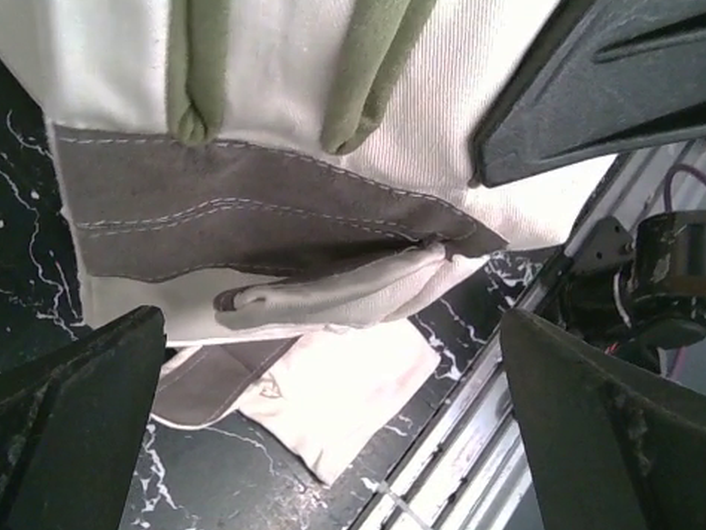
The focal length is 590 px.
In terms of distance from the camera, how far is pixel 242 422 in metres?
0.375

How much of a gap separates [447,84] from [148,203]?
0.266 ft

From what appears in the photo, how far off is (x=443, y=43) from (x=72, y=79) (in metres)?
0.077

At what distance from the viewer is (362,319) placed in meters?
0.182

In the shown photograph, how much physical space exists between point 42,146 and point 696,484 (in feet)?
1.274

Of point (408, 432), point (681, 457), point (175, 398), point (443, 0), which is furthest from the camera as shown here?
point (408, 432)

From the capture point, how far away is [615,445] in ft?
0.296

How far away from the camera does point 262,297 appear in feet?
0.561

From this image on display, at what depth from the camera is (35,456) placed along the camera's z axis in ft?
0.282

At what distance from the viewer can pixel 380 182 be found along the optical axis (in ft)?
0.484

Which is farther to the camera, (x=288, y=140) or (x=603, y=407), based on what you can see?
(x=288, y=140)

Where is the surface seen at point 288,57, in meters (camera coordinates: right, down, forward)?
(-0.013, -0.043, 0.118)

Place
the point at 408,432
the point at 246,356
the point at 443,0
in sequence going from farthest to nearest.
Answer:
1. the point at 408,432
2. the point at 246,356
3. the point at 443,0

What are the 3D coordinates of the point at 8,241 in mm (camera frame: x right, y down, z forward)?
(-206, -14, 339)

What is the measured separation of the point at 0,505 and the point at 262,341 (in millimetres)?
303

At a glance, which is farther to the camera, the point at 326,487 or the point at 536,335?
the point at 326,487

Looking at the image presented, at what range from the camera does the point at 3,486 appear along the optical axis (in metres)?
0.078

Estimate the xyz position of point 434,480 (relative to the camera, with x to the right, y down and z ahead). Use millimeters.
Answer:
(58, 154, 422)

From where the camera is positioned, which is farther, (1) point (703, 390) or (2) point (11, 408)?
(1) point (703, 390)

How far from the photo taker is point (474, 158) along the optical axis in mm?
141

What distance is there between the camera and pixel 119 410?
4.68 inches

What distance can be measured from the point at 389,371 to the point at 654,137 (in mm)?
303

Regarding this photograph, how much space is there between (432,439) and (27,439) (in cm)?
37.5
